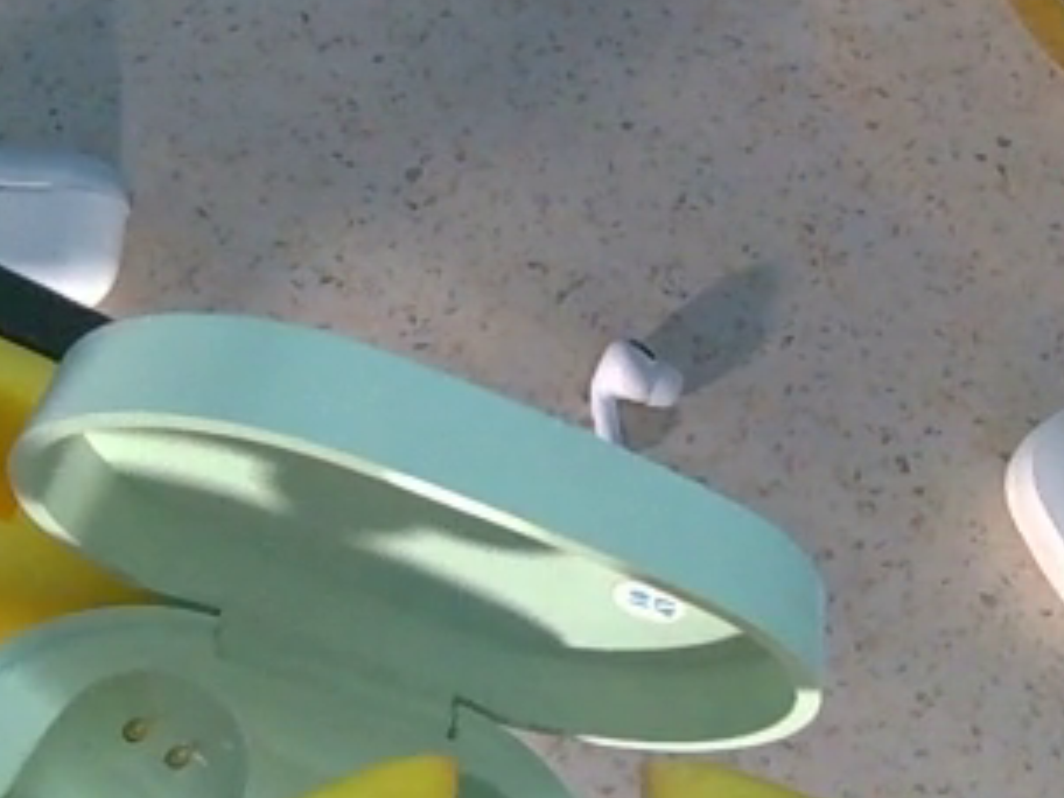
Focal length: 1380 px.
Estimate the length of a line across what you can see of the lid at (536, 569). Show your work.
True size ≈ 5.3 cm
Opposite edges: (52, 389), (819, 675)
Size in the image = √((819 - 52)² + (675 - 389)²) = 819 px
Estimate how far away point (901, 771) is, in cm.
33.1
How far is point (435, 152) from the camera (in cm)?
38.7
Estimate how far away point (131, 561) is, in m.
0.105
